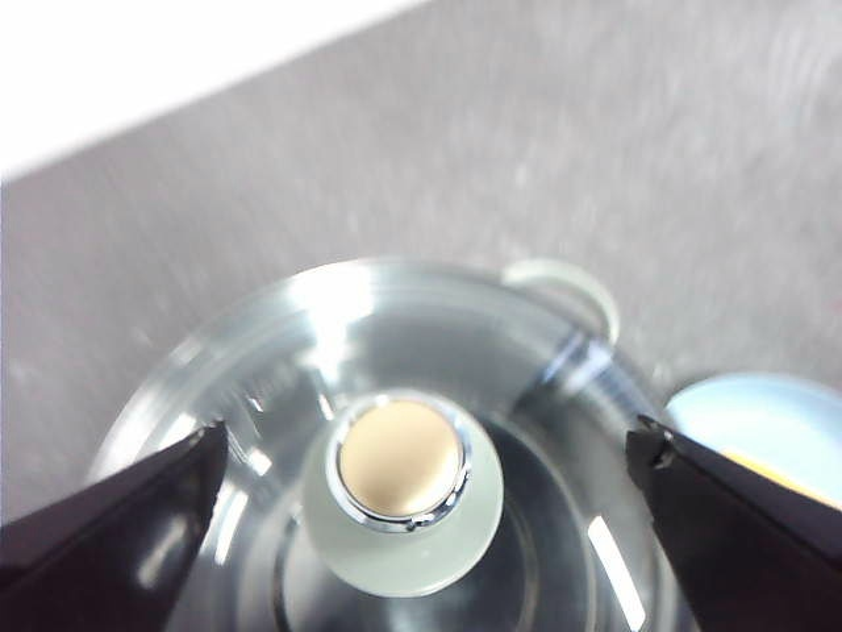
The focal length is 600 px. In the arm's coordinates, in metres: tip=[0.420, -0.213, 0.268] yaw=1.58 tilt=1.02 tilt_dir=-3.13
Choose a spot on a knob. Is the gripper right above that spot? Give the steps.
Knob: at (401, 494)
Where the gripper would land: (435, 530)
Error right in the picture ~ -0.011 m
Error up in the picture ~ 0.010 m
Picture right, in the arm's axes = (cos(yaw), sin(yaw)) = (cos(1.58), sin(1.58)) = (-0.009, 1.000)
Picture up, in the arm's axes = (-sin(yaw), cos(yaw)) = (-1.000, -0.009)
Move = error right * picture right + error up * picture up = -0.011 * (-0.009, 1.000) + 0.010 * (-1.000, -0.009) = (-0.010, -0.011) m
Goal = tip + move = (0.420, -0.213) + (-0.010, -0.011) = (0.410, -0.224) m
Length of the move = sqrt((-0.010)**2 + (-0.011)**2) = 0.015 m
Lined up (within 0.02 m)? 0.015 < 0.02, so yes
